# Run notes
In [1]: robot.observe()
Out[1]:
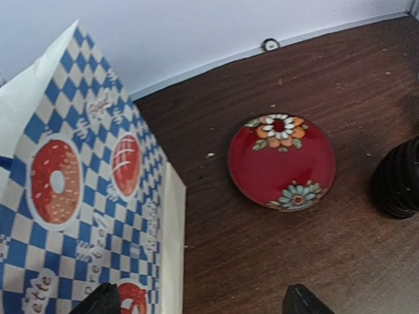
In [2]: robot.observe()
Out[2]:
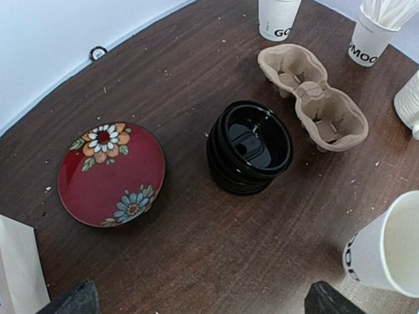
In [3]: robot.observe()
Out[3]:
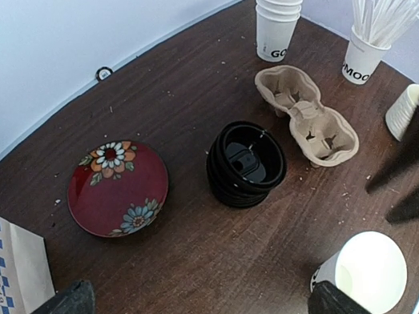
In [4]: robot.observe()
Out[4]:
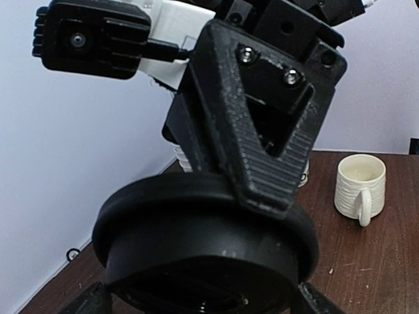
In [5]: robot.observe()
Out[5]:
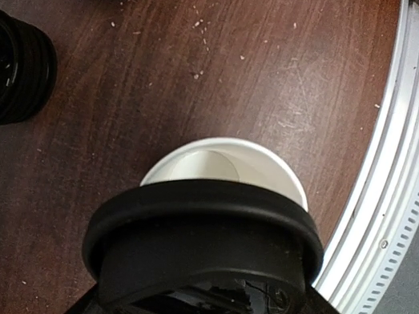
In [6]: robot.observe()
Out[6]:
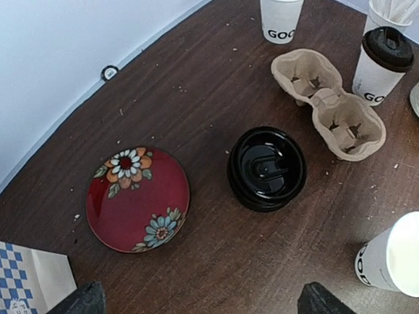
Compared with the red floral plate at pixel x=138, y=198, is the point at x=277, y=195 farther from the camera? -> Nope.
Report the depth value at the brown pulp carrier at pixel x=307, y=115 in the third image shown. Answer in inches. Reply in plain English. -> The brown pulp carrier at pixel x=307, y=115 in the third image shown is at a depth of 16 inches.
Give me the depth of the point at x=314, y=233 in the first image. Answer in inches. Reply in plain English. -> The camera is separated from the point at x=314, y=233 in the first image by 13 inches.
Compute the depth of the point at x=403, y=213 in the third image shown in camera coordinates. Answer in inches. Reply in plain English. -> The camera is separated from the point at x=403, y=213 in the third image shown by 5 inches.
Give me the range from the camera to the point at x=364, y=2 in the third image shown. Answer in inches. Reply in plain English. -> The camera sees the point at x=364, y=2 in the third image shown at a depth of 15 inches.
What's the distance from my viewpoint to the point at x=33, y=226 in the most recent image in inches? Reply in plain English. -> The scene depth at the point at x=33, y=226 in the most recent image is 15 inches.
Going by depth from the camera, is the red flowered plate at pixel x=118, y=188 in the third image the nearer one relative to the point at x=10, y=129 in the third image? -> Yep.
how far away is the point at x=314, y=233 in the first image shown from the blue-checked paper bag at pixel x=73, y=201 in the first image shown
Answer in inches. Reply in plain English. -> Measured point to point, the blue-checked paper bag at pixel x=73, y=201 in the first image shown and the point at x=314, y=233 in the first image shown are 12 inches apart.
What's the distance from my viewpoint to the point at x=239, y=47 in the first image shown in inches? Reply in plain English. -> Seen from the camera, the point at x=239, y=47 in the first image shown lies at a depth of 21 inches.
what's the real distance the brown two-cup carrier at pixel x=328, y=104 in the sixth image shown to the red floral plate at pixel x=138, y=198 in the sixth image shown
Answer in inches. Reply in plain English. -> The vector from the brown two-cup carrier at pixel x=328, y=104 in the sixth image shown to the red floral plate at pixel x=138, y=198 in the sixth image shown has a length of 12 inches.
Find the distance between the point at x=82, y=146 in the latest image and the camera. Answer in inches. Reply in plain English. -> The scene depth at the point at x=82, y=146 in the latest image is 17 inches.
